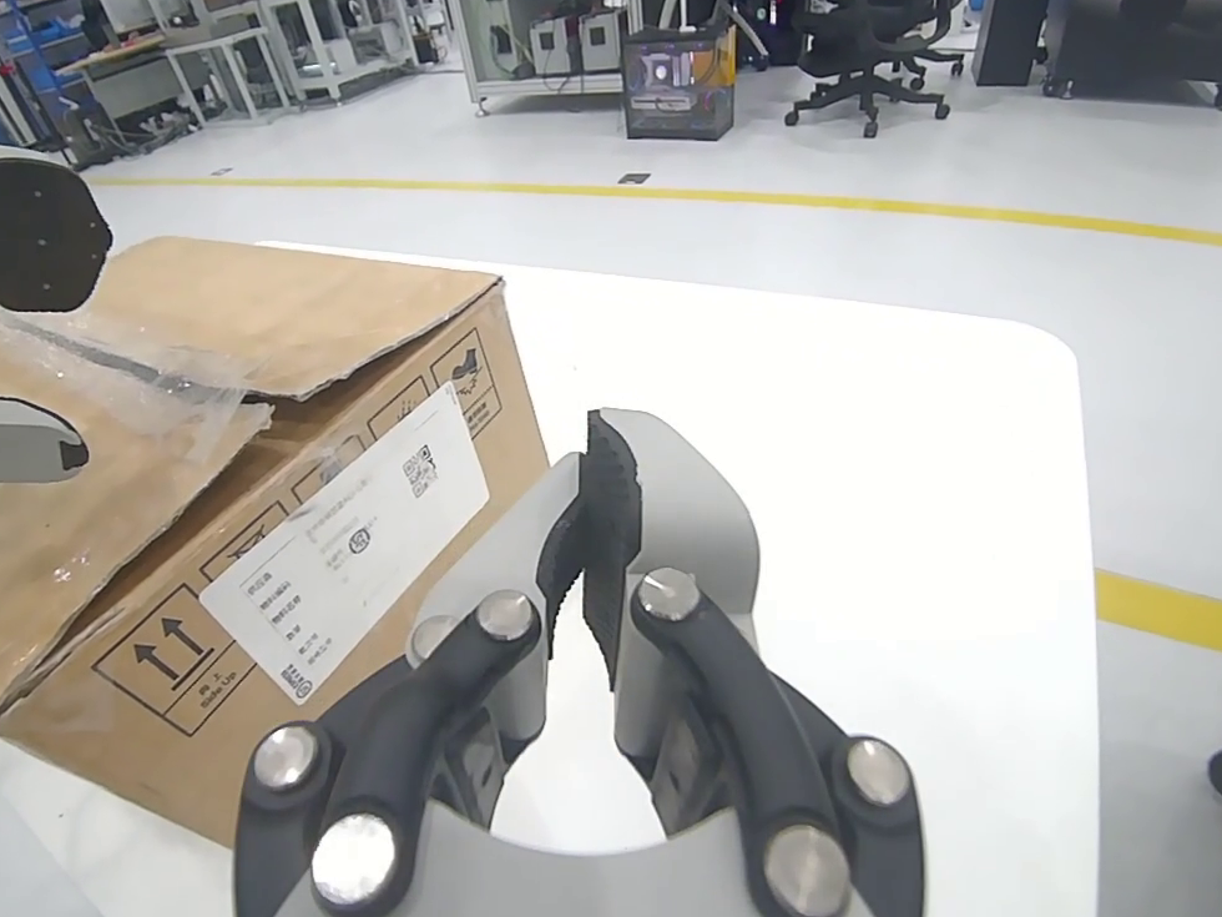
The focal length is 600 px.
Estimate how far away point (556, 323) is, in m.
0.552
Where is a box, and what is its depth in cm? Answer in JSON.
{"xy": [54, 610], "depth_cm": 16.8}
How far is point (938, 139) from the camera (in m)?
2.408
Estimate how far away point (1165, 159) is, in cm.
208.0
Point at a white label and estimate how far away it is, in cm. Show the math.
Position in the image: (298, 601)
Edge pixels: (247, 651), (472, 443)
Apparent span = sqrt((472 - 247)**2 + (651 - 443)**2) = 306 px
True span ~ 12.7 cm
Distance from the camera = focal length * true span / apparent span = 600 * 12.7 / 306 = 24.9 cm
